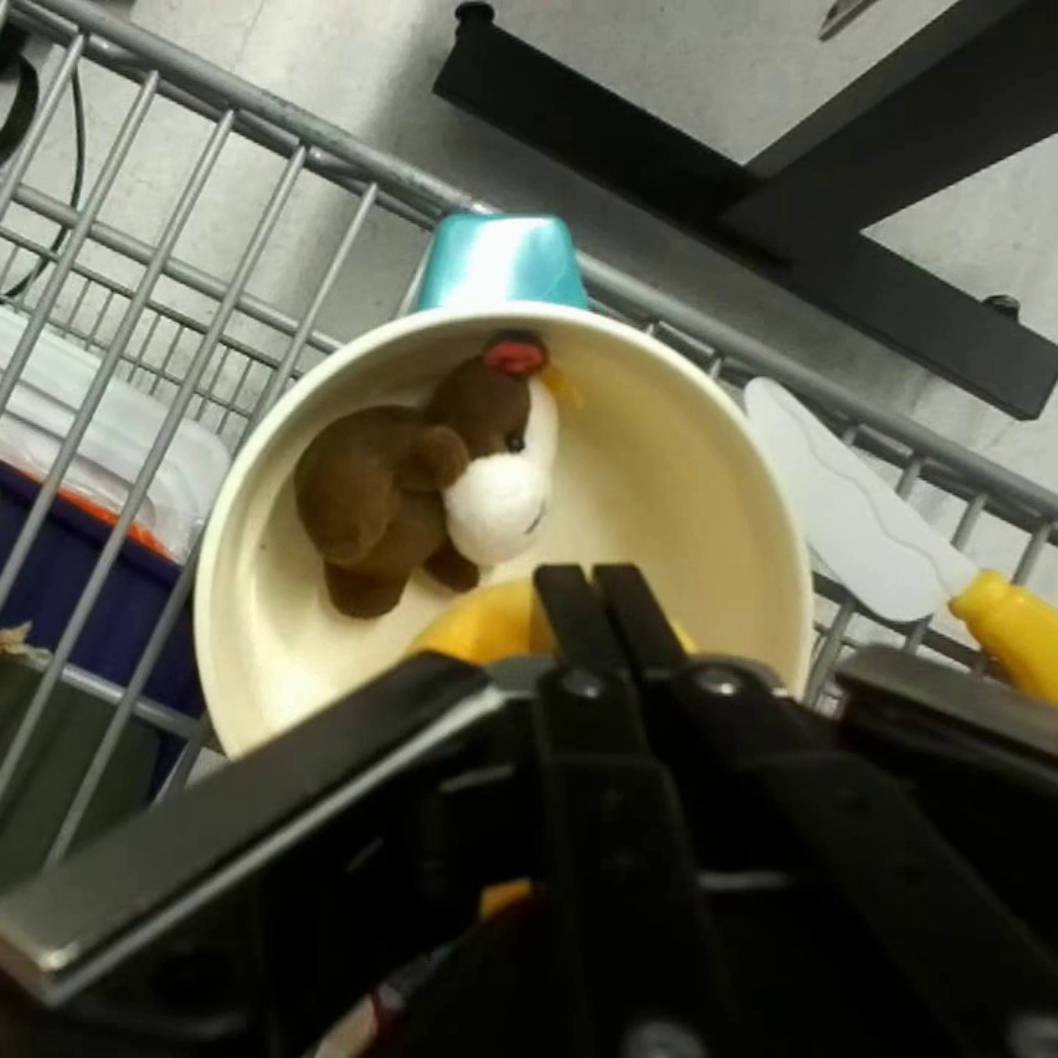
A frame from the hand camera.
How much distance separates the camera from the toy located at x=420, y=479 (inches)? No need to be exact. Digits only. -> 9
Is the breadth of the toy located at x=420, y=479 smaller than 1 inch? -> No.
